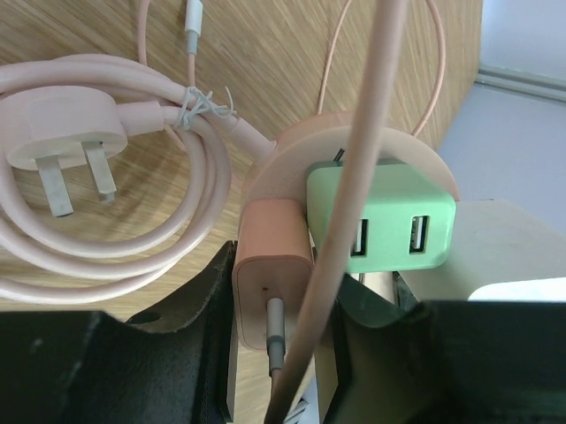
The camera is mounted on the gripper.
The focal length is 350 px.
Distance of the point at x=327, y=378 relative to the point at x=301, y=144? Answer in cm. About 8.1 centimetres.
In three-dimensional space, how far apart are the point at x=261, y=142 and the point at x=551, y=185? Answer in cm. About 61.7 centimetres.
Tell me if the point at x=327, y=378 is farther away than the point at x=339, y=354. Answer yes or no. Yes.
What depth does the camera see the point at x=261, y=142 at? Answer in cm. About 13.9 centimetres.
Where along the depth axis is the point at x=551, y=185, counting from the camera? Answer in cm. About 56.3 centimetres.
